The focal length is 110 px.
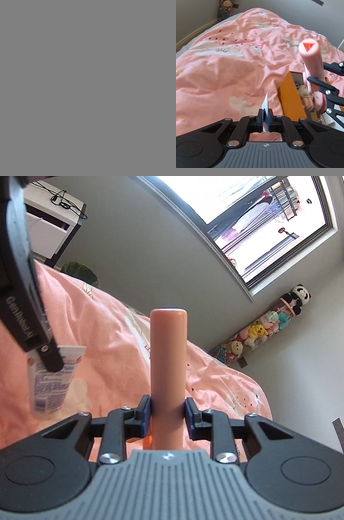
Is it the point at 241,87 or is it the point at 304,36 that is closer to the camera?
the point at 241,87

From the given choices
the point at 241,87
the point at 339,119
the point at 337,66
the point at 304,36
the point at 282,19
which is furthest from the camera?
the point at 282,19

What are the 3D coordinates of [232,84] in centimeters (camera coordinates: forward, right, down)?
(35.2, -9.2, 0.0)

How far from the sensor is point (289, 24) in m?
0.976

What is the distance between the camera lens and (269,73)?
0.426 m

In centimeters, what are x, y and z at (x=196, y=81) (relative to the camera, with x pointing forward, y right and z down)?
(24.8, -16.5, -0.6)

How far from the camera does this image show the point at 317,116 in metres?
0.389

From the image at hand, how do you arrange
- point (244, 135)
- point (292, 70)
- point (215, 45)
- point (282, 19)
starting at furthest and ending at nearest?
point (282, 19) > point (292, 70) > point (215, 45) > point (244, 135)

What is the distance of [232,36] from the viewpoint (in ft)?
1.863

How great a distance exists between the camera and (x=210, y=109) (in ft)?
0.732

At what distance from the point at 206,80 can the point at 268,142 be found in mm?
273

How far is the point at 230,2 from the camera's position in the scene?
5.229 feet

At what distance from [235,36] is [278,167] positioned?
0.636 meters

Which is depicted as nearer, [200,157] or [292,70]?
[200,157]

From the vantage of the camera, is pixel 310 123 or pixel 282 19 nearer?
pixel 310 123

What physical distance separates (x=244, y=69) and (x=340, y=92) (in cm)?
48.2

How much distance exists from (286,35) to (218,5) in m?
1.771

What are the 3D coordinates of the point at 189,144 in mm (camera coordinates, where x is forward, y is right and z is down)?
(51, -46, 38)

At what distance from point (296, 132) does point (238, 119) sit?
242 millimetres

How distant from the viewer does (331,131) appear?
0.205 ft

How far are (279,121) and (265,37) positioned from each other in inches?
25.21

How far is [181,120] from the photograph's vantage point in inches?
6.20

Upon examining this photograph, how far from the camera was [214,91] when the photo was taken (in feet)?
0.959
